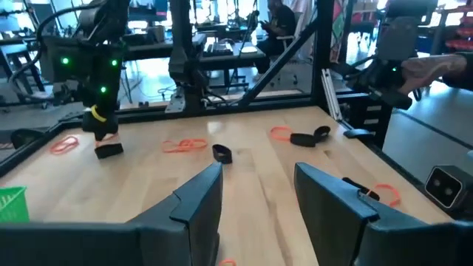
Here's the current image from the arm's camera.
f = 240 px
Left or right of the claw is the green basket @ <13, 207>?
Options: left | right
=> left
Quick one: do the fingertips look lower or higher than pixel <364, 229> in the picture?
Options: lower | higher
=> higher
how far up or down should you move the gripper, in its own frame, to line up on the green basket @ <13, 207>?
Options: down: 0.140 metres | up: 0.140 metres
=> down: 0.140 metres
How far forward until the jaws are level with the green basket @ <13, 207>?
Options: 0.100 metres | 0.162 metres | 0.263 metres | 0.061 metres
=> 0.162 metres
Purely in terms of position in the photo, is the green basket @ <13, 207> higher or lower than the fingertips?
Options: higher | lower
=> lower
